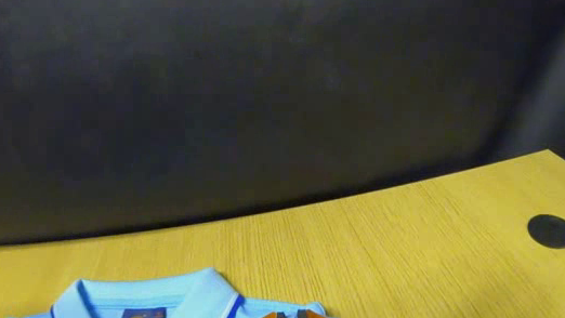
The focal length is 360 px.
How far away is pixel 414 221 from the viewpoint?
31.2cm

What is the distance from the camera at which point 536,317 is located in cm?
18.0

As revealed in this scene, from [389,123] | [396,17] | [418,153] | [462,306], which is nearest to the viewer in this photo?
[462,306]

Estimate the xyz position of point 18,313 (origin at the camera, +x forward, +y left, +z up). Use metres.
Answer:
(0.229, 0.260, -0.169)

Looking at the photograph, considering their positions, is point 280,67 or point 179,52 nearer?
point 179,52

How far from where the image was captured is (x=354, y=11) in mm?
272

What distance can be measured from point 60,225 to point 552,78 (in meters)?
0.681

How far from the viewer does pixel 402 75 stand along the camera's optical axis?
314 mm

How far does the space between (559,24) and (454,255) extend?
40.4 centimetres

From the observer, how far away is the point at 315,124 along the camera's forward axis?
321 mm

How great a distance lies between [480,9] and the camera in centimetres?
29.3

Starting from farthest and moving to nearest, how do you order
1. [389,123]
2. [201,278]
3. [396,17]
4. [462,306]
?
[389,123] > [396,17] > [201,278] > [462,306]

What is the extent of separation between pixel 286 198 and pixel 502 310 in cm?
24.3

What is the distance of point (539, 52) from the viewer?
34.7 centimetres

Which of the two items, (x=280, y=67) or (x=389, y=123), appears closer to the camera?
(x=280, y=67)

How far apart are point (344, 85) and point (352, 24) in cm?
6.5

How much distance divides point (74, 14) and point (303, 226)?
301 millimetres

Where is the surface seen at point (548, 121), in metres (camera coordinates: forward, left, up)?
(0.413, -0.408, 0.067)

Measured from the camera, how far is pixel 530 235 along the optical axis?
0.851ft

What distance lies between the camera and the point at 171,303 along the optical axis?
0.246m

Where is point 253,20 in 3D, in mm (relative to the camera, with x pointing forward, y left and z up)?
(259, 24, 128)

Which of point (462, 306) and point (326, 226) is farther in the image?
point (326, 226)

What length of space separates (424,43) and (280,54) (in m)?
0.145
